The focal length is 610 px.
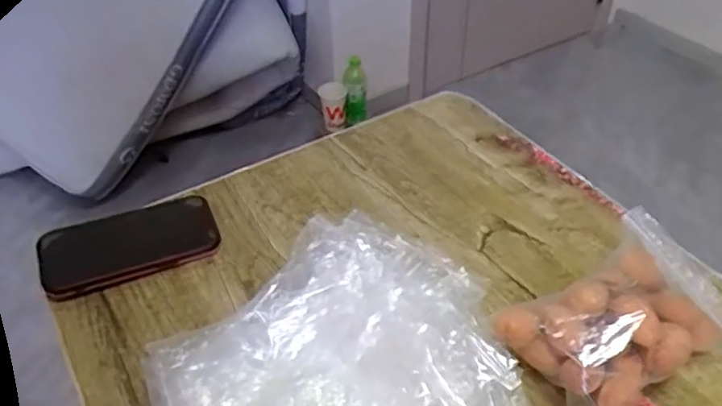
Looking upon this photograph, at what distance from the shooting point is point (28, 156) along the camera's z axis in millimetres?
1684

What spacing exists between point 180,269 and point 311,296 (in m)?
0.136

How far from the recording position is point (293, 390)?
0.488 meters

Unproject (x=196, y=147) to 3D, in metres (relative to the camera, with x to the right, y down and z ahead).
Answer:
(-0.506, -0.172, 1.885)

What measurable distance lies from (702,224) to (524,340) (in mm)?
1287

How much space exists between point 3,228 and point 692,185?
1796mm

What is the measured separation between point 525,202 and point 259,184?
0.945 feet

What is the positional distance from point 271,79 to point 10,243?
78.3 centimetres

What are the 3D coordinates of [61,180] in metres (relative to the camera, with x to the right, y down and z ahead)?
(-0.837, -0.062, 1.719)

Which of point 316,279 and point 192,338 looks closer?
point 192,338

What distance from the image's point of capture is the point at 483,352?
0.483 meters

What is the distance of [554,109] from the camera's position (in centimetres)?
180.7

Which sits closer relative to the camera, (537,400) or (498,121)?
(537,400)

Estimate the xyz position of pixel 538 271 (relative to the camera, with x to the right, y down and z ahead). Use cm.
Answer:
(17.0, 6.6, 58.9)

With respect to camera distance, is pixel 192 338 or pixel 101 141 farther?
pixel 101 141

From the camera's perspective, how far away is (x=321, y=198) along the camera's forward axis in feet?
2.164

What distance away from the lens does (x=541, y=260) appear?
596 millimetres

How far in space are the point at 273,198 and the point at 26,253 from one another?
115.7 cm

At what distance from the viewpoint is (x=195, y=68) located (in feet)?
5.005

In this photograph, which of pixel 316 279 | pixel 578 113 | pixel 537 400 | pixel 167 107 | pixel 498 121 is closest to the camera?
pixel 537 400

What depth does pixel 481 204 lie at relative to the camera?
2.140 feet

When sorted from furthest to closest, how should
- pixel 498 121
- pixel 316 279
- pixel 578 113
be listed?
1. pixel 578 113
2. pixel 498 121
3. pixel 316 279

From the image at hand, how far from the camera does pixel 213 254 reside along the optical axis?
0.594 m
